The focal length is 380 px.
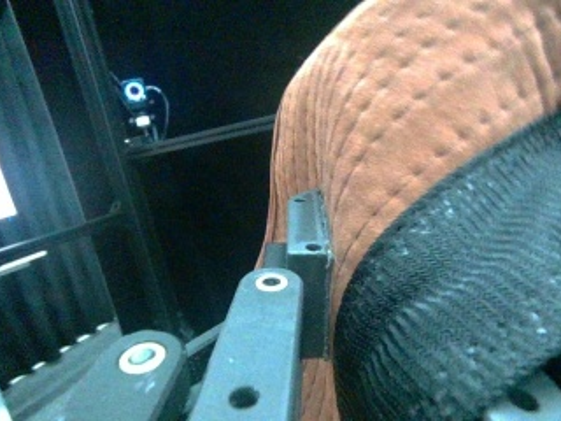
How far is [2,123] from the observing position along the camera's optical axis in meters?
2.074

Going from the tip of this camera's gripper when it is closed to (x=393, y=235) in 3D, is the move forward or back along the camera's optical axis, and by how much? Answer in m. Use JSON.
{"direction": "back", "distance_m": 0.042}

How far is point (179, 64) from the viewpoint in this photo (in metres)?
1.402

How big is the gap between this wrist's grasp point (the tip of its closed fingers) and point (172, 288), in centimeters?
145.4

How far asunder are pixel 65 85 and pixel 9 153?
101.6 cm

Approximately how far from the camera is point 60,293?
2187mm

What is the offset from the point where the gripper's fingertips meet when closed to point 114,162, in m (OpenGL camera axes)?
(-0.587, 0.175, -1.227)

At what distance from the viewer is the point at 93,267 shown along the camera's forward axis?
7.780 ft

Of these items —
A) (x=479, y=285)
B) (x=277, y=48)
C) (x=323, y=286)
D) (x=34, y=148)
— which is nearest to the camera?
(x=479, y=285)

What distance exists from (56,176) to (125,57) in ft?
3.654

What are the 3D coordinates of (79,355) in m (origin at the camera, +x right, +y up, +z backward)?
(-1.099, -0.794, -2.116)

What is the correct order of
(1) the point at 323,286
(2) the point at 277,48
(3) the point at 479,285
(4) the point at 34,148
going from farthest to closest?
(4) the point at 34,148
(2) the point at 277,48
(1) the point at 323,286
(3) the point at 479,285

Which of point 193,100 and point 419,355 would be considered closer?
point 419,355

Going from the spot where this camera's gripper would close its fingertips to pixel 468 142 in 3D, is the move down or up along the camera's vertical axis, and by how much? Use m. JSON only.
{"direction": "up", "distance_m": 0.021}

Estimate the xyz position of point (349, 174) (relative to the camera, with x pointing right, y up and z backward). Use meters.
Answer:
(0.017, 0.009, -0.091)

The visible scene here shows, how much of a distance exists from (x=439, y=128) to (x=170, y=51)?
1502 millimetres

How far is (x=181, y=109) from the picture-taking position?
4.712ft

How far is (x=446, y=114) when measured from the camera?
7.7cm

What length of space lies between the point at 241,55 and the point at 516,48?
4.505 ft

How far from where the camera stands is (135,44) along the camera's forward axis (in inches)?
56.18

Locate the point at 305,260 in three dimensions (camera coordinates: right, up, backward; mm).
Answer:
(6, -12, -89)

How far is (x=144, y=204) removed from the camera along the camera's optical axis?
1.403 meters

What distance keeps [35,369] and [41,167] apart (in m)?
1.088

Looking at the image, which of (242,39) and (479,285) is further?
(242,39)

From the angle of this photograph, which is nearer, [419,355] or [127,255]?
[419,355]

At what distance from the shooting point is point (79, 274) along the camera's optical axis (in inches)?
90.01
